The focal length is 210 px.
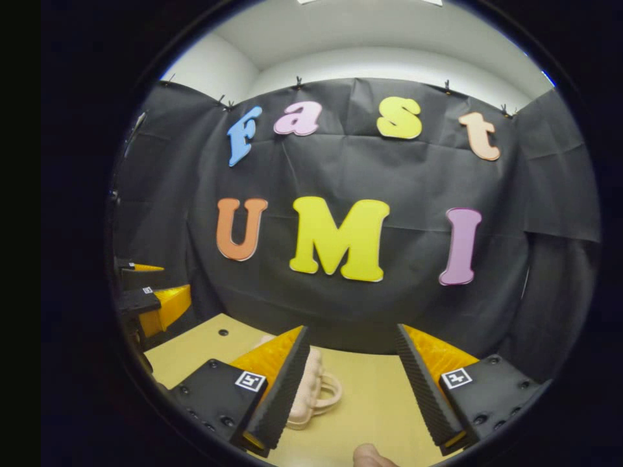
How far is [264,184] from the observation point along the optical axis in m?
0.936

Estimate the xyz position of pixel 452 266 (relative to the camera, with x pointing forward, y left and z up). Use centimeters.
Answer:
(63.8, -50.5, -12.9)

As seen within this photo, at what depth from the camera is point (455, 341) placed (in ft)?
2.031

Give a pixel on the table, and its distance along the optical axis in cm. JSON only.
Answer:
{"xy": [378, 395], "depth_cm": 46.9}

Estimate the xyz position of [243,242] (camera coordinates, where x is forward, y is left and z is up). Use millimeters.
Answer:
(967, 320, -39)

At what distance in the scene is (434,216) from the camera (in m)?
0.673

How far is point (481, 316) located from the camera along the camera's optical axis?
0.590m

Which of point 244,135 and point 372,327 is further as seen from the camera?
point 244,135

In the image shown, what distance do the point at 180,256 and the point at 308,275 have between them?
0.833m

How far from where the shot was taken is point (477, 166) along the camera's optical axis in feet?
2.045

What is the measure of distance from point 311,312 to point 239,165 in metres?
0.864

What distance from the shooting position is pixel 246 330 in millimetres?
881

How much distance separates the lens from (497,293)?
0.577 meters

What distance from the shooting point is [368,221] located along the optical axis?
75.1cm

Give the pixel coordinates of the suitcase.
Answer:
(307,395)

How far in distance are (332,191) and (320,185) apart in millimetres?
60

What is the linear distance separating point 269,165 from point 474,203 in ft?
2.882

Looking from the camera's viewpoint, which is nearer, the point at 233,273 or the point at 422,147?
the point at 422,147

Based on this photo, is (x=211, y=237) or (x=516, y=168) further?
(x=211, y=237)
